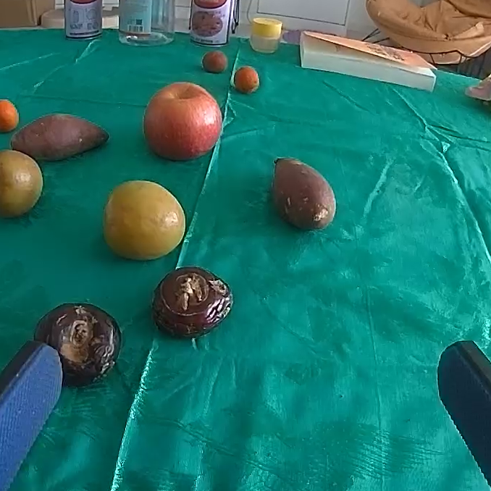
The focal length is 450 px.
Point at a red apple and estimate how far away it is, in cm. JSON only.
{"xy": [182, 117], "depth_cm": 34.9}
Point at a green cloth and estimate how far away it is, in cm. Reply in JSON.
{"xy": [290, 445], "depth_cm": 19.2}
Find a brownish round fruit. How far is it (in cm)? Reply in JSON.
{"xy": [9, 177], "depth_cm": 27.5}
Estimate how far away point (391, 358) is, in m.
0.237
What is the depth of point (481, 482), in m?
0.174
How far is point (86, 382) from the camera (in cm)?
19.7
